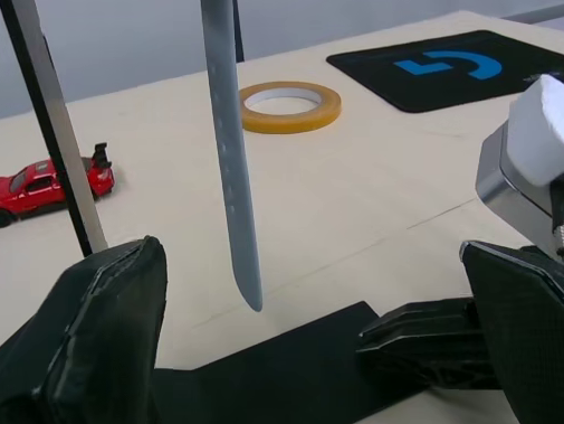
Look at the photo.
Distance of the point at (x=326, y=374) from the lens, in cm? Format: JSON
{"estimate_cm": 19.1}
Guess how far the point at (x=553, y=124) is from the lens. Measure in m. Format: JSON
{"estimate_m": 0.135}
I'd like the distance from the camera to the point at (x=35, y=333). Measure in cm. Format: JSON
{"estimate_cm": 5.8}
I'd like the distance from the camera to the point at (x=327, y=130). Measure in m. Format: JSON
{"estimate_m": 0.410}
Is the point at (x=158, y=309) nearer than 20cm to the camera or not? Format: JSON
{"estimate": true}
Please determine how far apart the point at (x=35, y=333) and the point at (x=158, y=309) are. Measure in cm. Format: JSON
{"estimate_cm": 3.4}
